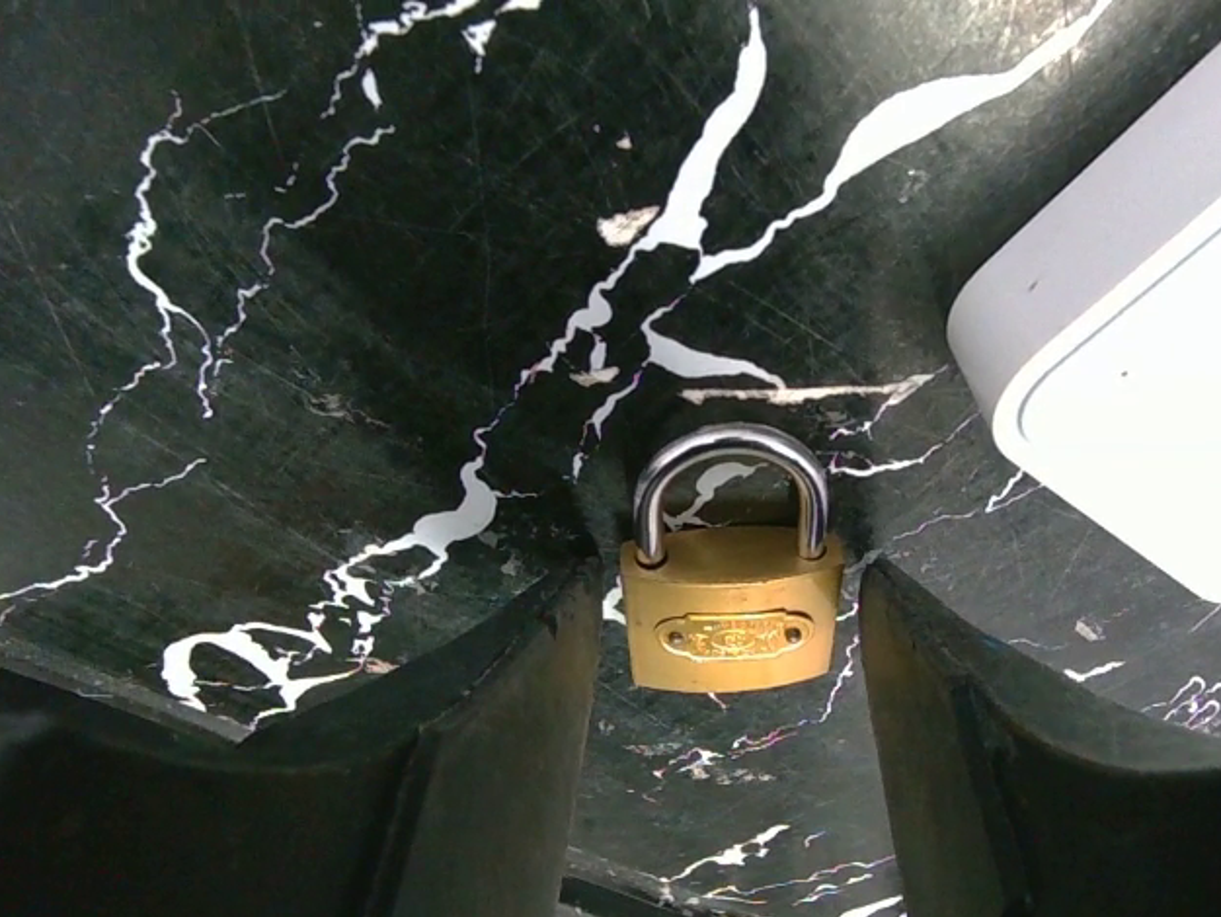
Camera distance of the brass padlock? 5.4 inches
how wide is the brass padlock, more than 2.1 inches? No
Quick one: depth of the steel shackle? 5.0 inches
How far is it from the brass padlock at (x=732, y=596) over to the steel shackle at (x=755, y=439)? 1.1 inches
